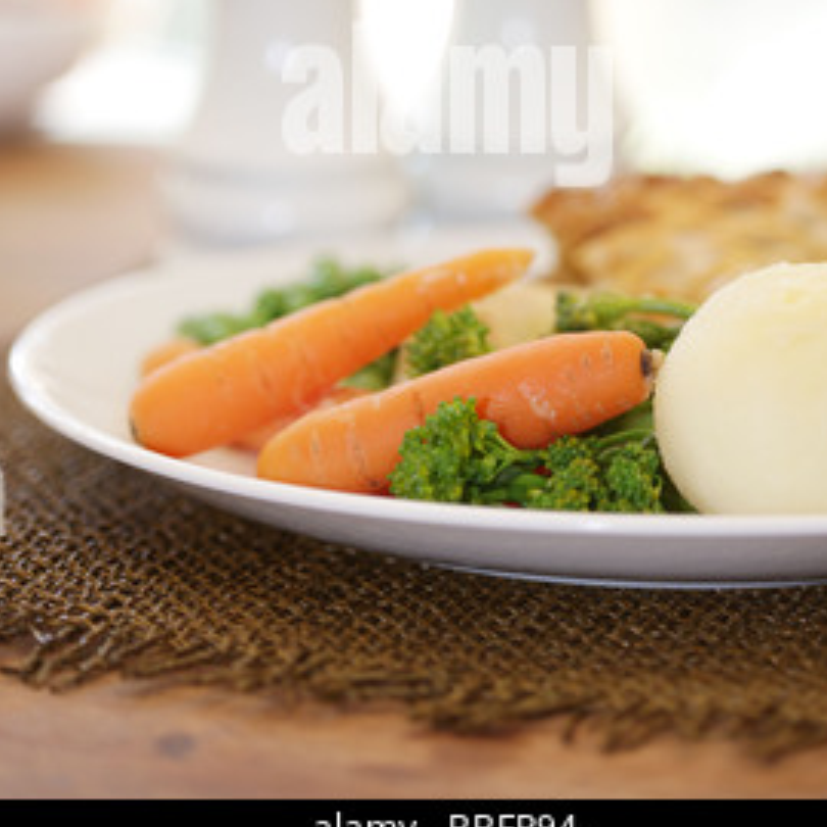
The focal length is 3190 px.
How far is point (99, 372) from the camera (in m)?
0.677
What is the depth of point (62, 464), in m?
0.655
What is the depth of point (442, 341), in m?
0.621
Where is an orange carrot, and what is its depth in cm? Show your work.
Pixel: (301, 353)
Edges: (133, 433), (531, 252)
Apparent size = √((531 − 133)² + (433 − 252)²) = 437 px
Physical size ≈ 8.7 cm
Distance from the camera = focal length × physical size / apparent size = 3190 × 8.7 / 437 = 63.5 cm
